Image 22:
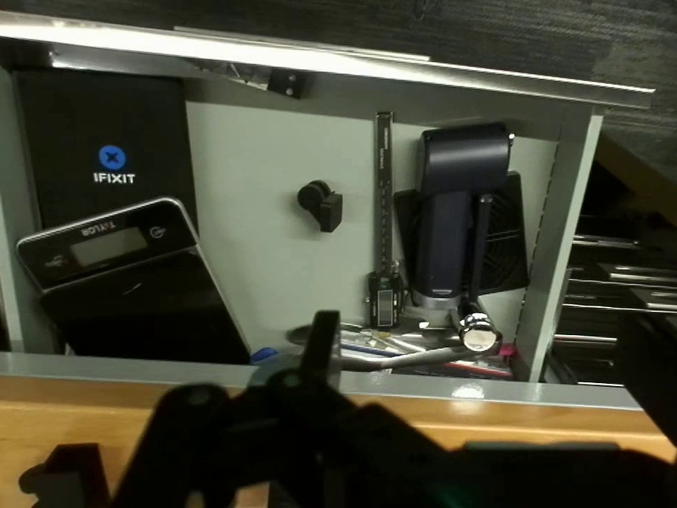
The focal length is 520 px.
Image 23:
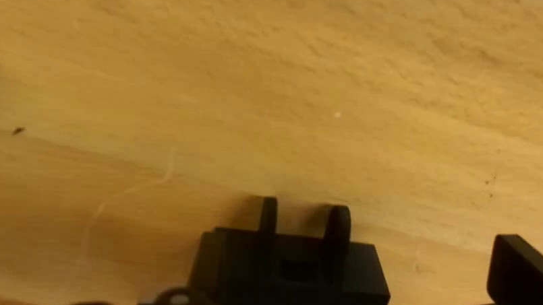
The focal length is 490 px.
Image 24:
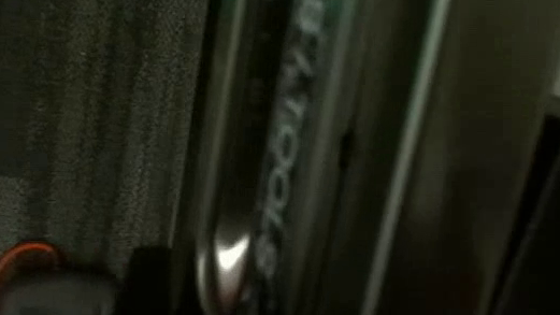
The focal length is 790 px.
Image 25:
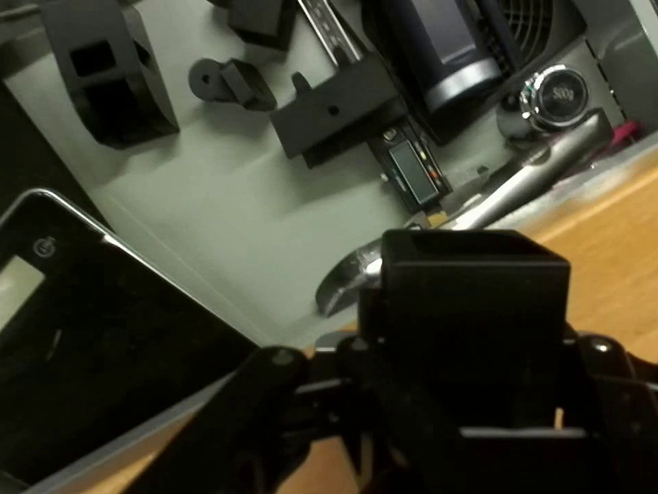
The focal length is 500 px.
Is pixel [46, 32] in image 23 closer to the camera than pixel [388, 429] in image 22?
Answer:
no
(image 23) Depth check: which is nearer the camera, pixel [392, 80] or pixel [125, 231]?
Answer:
pixel [392, 80]
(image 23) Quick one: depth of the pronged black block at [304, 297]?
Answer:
around 20.1 centimeters
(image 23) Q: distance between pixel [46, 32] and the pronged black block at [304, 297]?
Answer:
around 14.3 centimeters
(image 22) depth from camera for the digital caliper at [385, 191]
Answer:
around 50.4 centimeters
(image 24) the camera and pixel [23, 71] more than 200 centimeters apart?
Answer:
no
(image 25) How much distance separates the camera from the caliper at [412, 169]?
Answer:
around 32.8 centimeters
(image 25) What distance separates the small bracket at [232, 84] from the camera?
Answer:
around 30.7 centimeters
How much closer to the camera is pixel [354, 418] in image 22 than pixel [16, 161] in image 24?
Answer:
89.2 centimeters
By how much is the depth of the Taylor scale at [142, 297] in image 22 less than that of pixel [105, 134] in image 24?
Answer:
50.8 centimeters
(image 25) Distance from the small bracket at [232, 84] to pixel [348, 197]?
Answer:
around 10.4 centimeters
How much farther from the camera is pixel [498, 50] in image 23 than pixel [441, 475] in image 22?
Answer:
11.4 centimeters
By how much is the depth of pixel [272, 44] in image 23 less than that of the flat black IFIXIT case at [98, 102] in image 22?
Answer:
26.5 centimeters
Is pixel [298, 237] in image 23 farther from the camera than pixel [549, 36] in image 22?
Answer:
no
